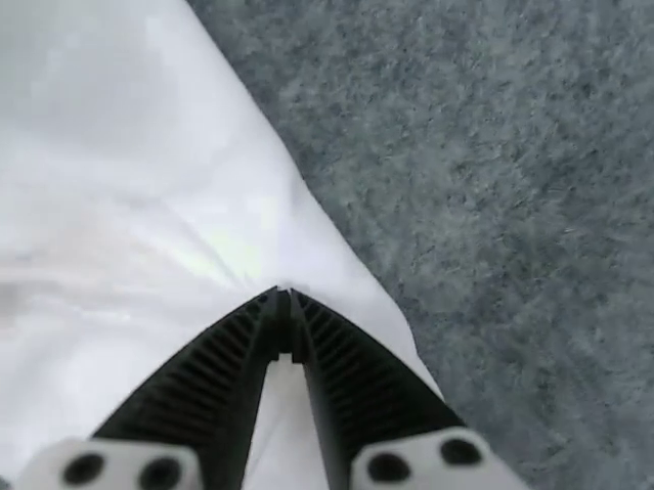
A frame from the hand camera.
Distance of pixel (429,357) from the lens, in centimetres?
15.8 centimetres
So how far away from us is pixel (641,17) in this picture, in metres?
0.135 metres
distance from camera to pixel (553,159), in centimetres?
14.4 centimetres
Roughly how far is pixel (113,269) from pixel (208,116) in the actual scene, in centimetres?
5.0 centimetres
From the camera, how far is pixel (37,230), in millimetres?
122 millimetres
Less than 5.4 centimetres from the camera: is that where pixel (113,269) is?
No
